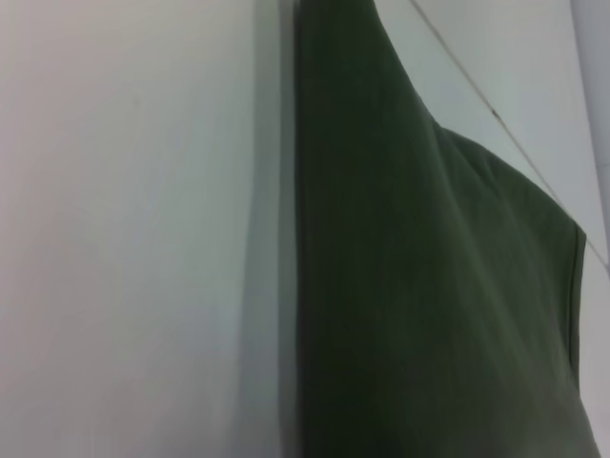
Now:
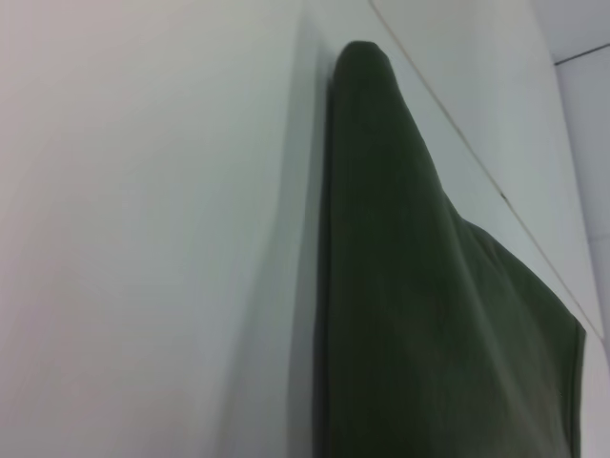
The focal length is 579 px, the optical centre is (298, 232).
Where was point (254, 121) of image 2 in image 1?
[110, 13]
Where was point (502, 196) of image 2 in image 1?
[493, 112]
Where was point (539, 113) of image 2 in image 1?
[544, 17]
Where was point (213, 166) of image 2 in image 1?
[26, 76]
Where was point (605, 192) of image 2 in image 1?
out of view
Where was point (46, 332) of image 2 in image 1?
out of view
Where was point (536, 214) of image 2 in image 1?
[534, 132]
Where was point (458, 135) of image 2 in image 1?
[438, 41]
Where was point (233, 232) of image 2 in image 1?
[63, 170]
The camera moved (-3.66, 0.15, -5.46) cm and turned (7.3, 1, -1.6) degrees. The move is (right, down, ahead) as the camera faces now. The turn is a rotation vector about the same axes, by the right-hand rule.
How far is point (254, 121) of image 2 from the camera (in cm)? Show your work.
In image 1: (110, 13)
Lens distortion: small
Corrected for the turn = (110, 13) rotated by (-7.3, -1, 1.6) degrees = (111, 88)
Shift in x = 111 - 254 = -143 px
Pixels from centre = 111 - 298 = -187 px
Depth = (focal length * move right - pixels from centre * move ahead) / shift = (579 * (-3.66) - (-187) * (-5.46)) / (-143) = (-2119.14 - 1021.02) / (-143) = -3140.16 / (-143) = 22.0 cm
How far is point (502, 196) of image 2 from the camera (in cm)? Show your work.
In image 1: (493, 112)
Lens distortion: small
Corrected for the turn = (493, 112) rotated by (-7.3, -1, 1.6) degrees = (481, 193)
Shift in x = 481 - 502 = -21 px
Pixels from centre = 481 - 298 = 183 px
Depth = (focal length * move right - pixels from centre * move ahead) / shift = (579 * (-3.66) - 183 * (-5.46)) / (-21) = (-2119.14 - (-999.18)) / (-21) = -1119.96 / (-21) = 53.3 cm
